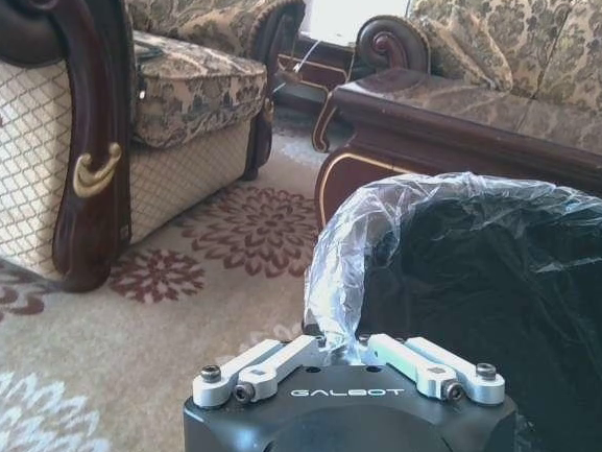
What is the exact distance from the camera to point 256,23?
3.961 ft

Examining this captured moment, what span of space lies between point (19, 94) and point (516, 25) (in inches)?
84.83

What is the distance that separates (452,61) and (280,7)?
833 millimetres

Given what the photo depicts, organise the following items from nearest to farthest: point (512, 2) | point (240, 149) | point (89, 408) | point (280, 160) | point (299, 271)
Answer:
point (89, 408)
point (299, 271)
point (240, 149)
point (280, 160)
point (512, 2)

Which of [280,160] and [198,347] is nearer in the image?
[198,347]

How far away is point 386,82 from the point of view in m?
0.813

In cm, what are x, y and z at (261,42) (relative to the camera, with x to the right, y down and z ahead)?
(-12.0, -55.8, 126.2)

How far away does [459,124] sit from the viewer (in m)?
0.582

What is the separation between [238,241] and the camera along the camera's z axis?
1.158m

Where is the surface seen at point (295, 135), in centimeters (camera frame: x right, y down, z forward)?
(-2.8, -49.3, 224.8)

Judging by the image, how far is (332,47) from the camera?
1.822 metres

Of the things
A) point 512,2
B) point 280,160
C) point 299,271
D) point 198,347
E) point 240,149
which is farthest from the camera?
point 512,2

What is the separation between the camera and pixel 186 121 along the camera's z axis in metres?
0.916

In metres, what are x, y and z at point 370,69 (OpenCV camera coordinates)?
(0.304, -0.680, 1.790)

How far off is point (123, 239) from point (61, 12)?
0.464 metres

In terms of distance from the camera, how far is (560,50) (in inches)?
78.15

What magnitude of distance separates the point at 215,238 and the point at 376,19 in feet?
3.783

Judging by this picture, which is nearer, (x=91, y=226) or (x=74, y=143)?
(x=74, y=143)

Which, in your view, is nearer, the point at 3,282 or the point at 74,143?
the point at 74,143

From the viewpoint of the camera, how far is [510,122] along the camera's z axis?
2.119ft

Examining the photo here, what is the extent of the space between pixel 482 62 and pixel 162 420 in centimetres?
176.0

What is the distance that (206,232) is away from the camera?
3.842 ft

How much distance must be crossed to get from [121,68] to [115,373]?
531 millimetres
